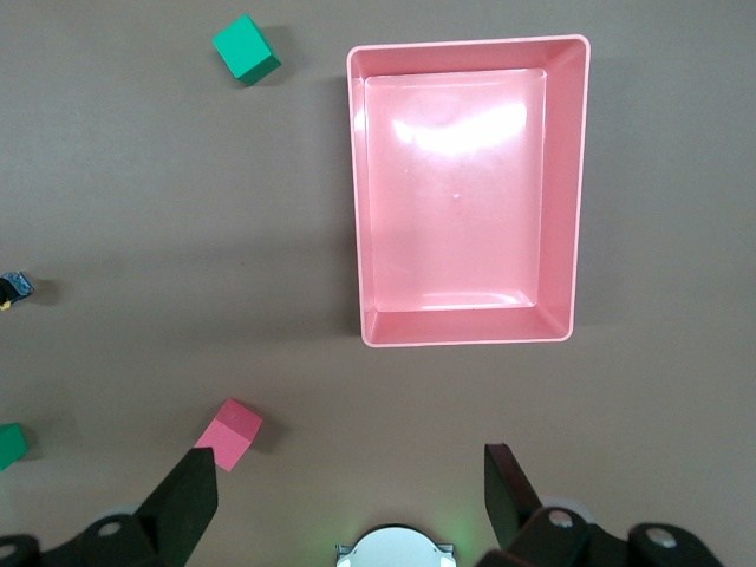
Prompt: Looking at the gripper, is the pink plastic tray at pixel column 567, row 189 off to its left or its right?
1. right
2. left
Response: 1

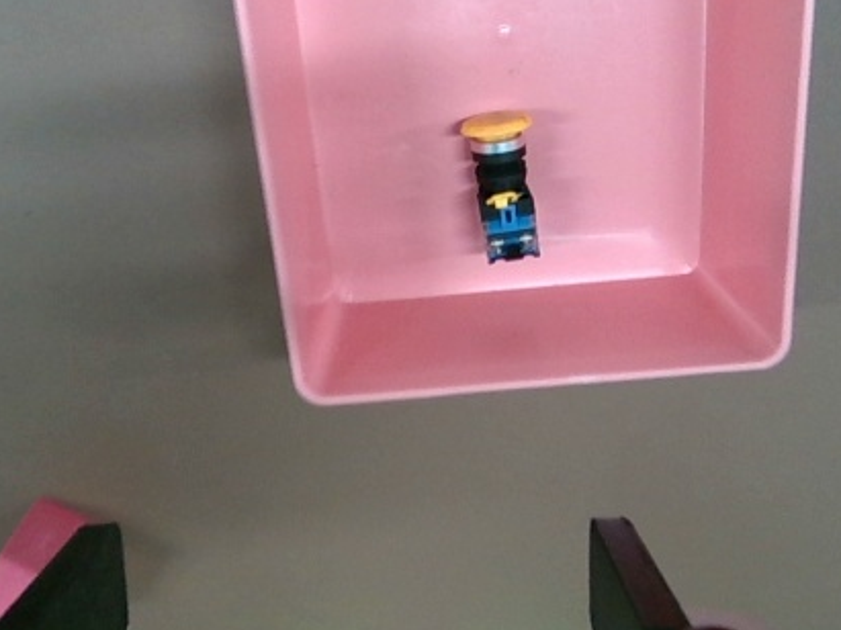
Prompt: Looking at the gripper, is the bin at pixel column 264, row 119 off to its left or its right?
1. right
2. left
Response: 2

